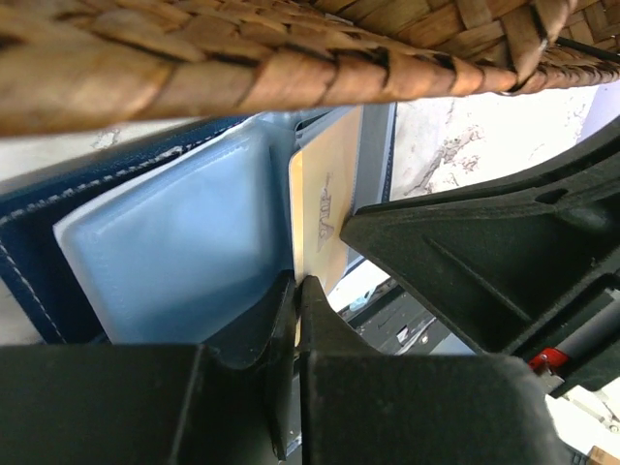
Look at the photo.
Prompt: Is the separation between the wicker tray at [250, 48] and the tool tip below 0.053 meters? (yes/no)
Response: no

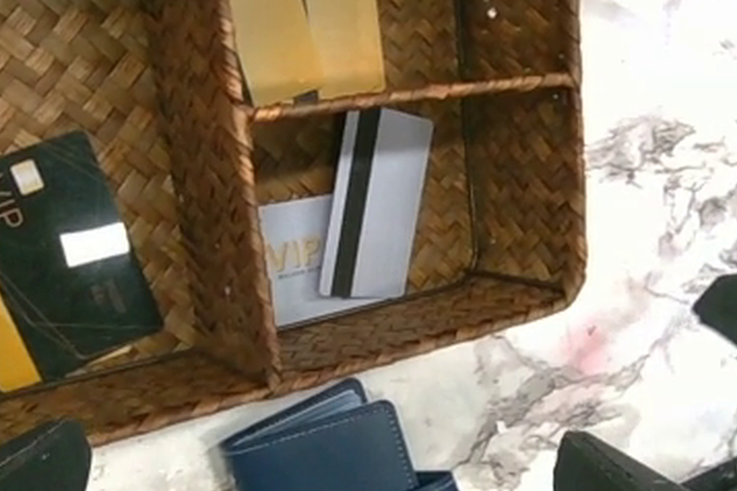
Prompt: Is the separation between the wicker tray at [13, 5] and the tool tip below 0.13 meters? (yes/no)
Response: no

